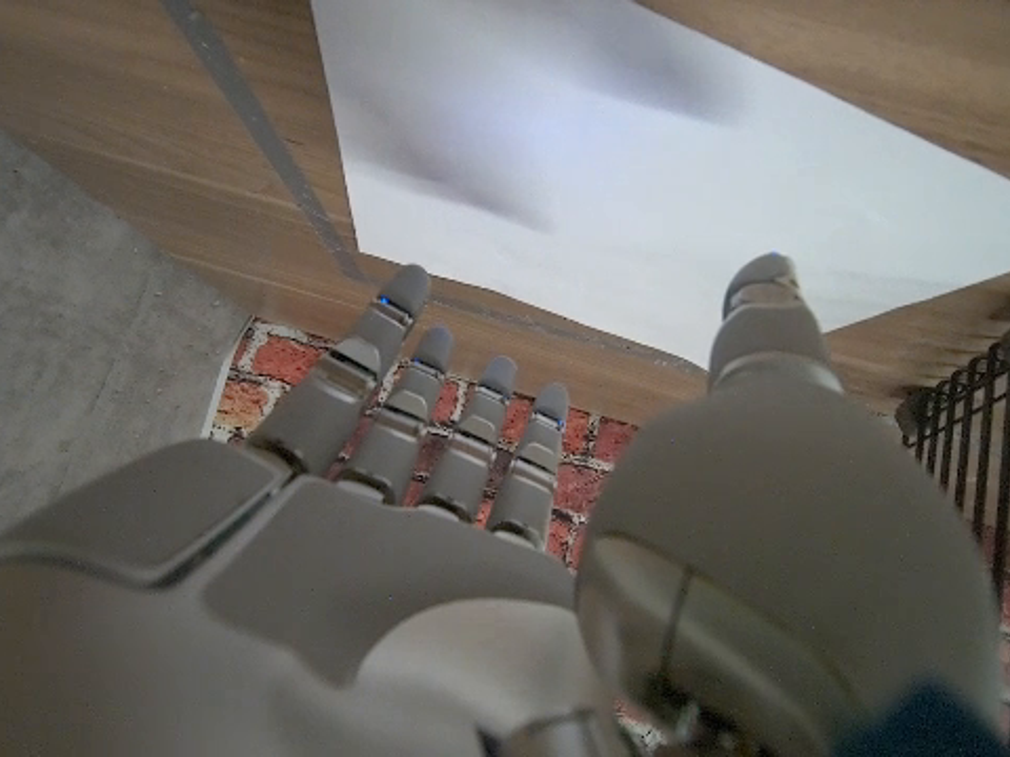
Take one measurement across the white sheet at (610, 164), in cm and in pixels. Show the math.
True size ≈ 27.8 cm
Opposite edges: (326, 70), (969, 284)
Size in the image = √((969 − 326)² + (284 − 70)²) = 678 px
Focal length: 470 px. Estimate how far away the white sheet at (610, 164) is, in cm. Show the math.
Distance from the camera = focal length × true size ÷ size in the image = 470 × 27.8 ÷ 678 = 19.3 cm
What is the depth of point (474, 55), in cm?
16.3
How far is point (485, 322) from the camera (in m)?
0.407
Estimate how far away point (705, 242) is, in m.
0.222
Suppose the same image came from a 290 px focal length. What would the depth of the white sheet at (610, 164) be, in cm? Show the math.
Distance from the camera = focal length × true size ÷ size in the image = 290 × 27.8 ÷ 678 = 11.9 cm
